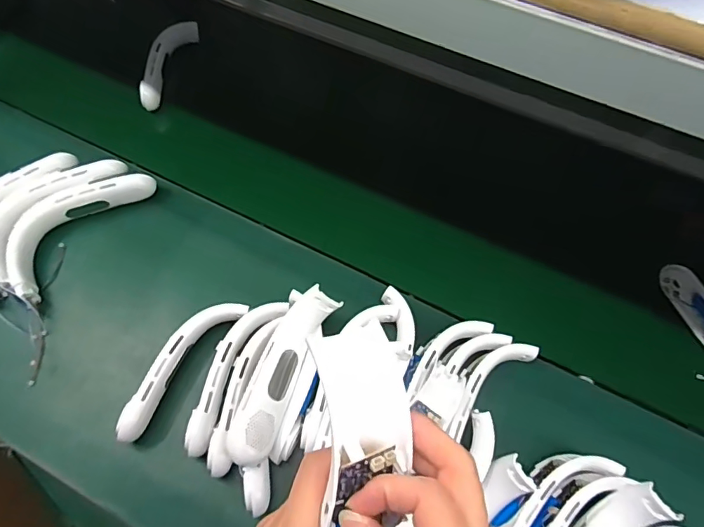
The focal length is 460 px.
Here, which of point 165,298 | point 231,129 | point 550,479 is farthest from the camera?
point 231,129

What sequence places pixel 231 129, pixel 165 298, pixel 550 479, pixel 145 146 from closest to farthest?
pixel 550 479, pixel 165 298, pixel 145 146, pixel 231 129

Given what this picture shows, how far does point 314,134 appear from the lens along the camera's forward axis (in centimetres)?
93.0

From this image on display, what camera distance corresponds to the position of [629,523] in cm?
49.6

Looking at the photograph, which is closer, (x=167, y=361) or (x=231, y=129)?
(x=167, y=361)

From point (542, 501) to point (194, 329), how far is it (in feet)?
1.42

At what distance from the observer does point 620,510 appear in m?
0.50

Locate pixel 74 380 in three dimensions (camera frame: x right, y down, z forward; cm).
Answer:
(-34.8, 14.5, 58.0)

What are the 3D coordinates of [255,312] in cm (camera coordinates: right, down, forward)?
(-12.1, 6.0, 57.4)

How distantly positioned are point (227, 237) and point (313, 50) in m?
0.47

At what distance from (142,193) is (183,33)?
0.35 meters

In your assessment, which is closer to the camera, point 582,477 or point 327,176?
point 582,477

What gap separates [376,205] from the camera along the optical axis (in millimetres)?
927

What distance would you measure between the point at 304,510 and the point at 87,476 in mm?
430

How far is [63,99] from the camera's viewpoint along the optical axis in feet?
2.65

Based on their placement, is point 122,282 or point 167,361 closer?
point 167,361

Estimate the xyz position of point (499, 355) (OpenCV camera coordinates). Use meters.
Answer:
(0.179, 0.112, 0.567)

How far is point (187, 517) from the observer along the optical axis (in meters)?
0.52

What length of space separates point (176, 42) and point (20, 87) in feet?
0.96

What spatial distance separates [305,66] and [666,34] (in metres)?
0.78

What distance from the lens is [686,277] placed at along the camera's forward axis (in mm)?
622

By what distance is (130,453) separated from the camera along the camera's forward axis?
1.773ft

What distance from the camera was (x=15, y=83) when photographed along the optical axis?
82.1 cm
